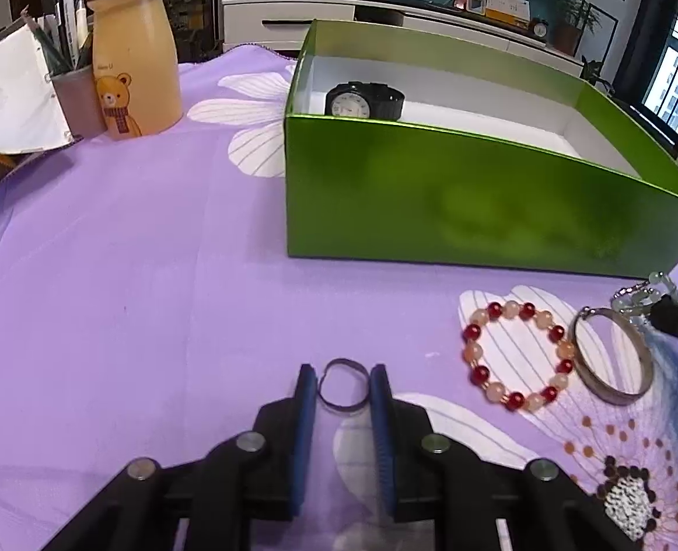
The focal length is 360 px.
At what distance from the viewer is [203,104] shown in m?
0.277

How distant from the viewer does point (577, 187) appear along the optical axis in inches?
5.26

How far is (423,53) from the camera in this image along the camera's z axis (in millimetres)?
265

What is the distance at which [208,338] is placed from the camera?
140 millimetres

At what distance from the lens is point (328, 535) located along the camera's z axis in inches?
3.78

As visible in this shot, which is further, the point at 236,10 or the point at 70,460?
the point at 236,10

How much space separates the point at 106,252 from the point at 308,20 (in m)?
1.657

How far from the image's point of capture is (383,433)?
8.6 centimetres

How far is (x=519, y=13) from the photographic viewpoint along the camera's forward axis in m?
1.523

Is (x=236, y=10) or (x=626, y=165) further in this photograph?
(x=236, y=10)

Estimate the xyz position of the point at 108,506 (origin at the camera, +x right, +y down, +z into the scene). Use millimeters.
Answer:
(-47, 47, 50)

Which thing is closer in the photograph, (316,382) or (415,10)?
(316,382)

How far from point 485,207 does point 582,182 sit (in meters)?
0.049

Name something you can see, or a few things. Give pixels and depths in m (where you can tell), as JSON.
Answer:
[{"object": "open green box", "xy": [457, 199], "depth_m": 0.144}, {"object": "silver bangle", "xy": [615, 357]}, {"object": "red-and-peach bead bracelet", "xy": [516, 357]}, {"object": "small dark ring", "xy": [341, 393]}]

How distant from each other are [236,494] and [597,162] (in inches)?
14.66

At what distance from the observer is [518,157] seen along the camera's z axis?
12.4 cm

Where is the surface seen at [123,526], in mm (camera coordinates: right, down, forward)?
(-41, 47, 46)

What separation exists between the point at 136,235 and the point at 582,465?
0.246 meters
